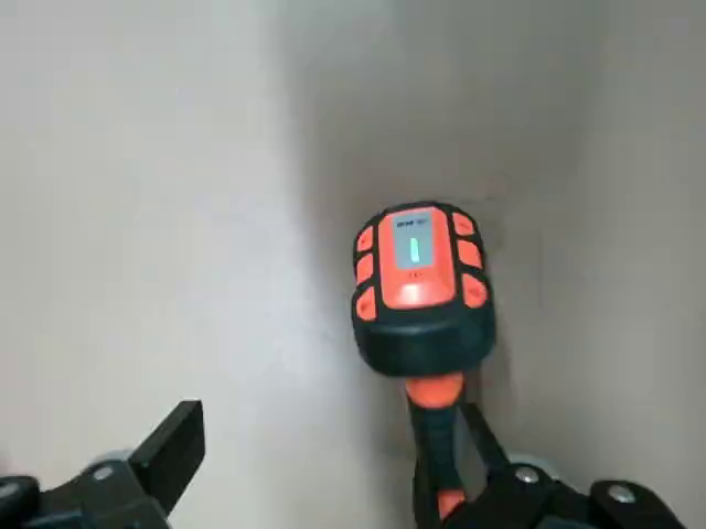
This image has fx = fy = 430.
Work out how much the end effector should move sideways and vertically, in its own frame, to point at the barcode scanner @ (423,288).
3.8 centimetres to the right, 3.8 centimetres up
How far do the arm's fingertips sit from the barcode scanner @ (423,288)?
around 6.8 centimetres
